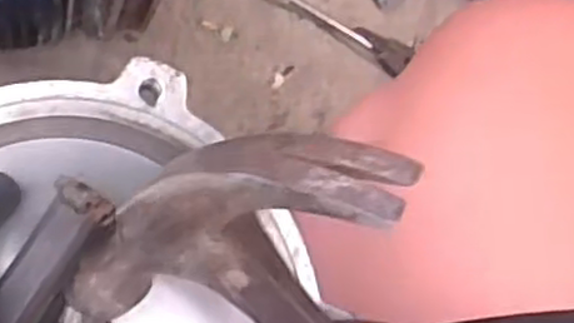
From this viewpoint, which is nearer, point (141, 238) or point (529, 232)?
point (141, 238)

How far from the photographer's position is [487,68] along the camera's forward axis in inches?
16.11

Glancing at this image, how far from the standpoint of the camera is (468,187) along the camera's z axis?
40.1cm

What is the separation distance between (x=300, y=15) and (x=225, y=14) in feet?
0.246

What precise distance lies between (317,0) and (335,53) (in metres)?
0.058

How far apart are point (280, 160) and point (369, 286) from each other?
0.172 metres

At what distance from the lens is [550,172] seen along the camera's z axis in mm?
391

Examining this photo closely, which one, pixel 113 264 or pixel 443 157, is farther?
pixel 443 157

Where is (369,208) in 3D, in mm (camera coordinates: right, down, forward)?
(21, 12, 230)

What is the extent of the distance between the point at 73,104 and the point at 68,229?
6.2cm

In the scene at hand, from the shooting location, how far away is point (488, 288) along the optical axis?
0.383 metres

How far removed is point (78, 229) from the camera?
0.919 ft

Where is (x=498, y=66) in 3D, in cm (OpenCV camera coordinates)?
(9.3, -4.2, 40.6)

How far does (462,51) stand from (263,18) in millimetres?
445

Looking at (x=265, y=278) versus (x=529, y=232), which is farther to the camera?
(x=529, y=232)

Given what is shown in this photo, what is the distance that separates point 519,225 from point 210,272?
0.167 meters

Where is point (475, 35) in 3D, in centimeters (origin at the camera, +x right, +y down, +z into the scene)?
(8.6, -5.8, 42.1)

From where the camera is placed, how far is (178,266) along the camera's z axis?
0.904ft

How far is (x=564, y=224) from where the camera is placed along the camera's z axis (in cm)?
38.7

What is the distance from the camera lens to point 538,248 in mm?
384

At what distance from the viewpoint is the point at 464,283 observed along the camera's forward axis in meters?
0.389
